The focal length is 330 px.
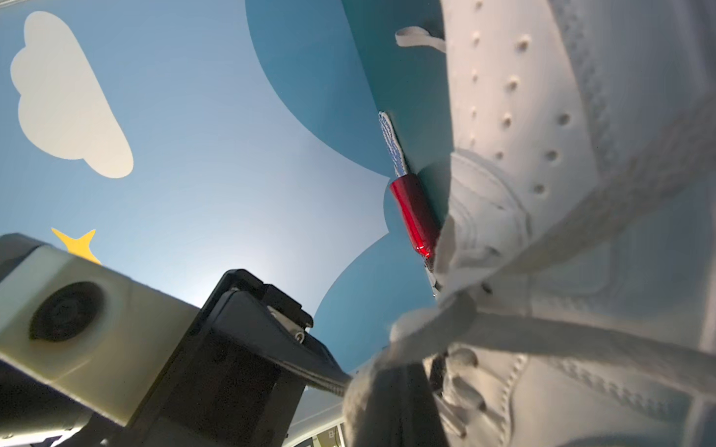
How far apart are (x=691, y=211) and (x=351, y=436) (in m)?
0.078

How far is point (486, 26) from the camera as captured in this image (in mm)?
68

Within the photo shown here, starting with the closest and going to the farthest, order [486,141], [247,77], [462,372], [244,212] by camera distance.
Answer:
[486,141] → [462,372] → [247,77] → [244,212]

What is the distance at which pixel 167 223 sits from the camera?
2.555 ft

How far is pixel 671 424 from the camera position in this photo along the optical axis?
0.268 feet

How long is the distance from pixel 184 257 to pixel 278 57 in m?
0.468

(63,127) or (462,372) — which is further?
(63,127)

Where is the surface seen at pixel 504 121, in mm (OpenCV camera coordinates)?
(33, -21, 69)

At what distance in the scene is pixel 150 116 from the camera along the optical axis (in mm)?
704

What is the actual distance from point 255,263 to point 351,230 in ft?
0.773

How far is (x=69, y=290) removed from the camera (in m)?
0.146

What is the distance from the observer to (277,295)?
0.715ft

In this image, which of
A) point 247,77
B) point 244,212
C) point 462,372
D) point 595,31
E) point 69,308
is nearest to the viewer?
point 595,31

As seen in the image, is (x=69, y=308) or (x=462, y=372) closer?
(x=462, y=372)

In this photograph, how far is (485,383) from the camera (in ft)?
0.326

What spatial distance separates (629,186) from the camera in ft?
0.190

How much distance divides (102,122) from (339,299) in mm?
620

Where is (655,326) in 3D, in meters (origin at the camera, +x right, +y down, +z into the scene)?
(0.067, 0.022, 0.072)

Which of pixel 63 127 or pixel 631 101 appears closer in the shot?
pixel 631 101

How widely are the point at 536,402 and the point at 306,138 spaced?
71.2 cm

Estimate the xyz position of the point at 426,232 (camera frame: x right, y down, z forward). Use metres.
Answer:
(0.103, 0.009, 0.481)

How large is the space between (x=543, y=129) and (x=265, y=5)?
2.459 feet

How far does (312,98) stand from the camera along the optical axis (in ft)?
2.348
